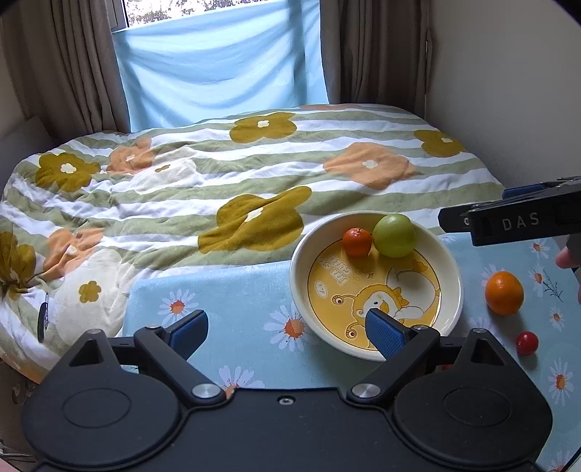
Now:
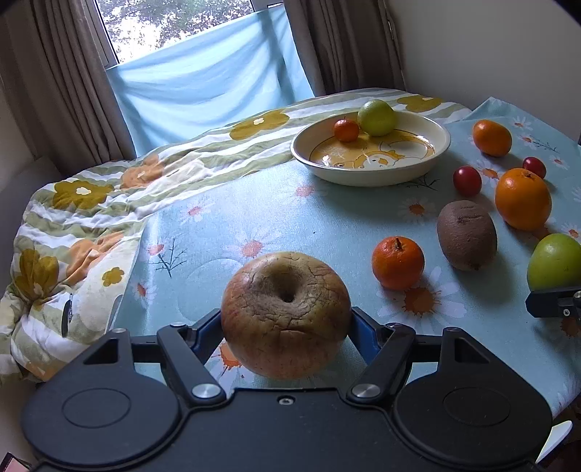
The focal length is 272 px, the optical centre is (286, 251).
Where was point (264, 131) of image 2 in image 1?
[266, 139]
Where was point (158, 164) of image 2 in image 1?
[149, 151]
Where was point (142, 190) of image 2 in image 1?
[128, 179]
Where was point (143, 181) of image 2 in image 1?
[132, 167]
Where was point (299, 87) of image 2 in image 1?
[314, 86]
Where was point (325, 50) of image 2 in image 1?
[351, 55]
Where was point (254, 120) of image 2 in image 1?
[258, 121]
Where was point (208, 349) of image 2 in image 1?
on the gripper
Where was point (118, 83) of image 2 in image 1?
[123, 49]
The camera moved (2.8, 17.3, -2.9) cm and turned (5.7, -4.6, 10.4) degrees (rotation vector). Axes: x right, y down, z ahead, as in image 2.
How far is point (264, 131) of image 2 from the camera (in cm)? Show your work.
Match in image 1: (266, 139)
Lens distortion: too large to triangulate
Estimated depth ≈ 99.7 cm
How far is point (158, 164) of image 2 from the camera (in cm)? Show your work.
Match in image 1: (149, 151)
Lens distortion: too large to triangulate
Estimated depth ≈ 106.8 cm
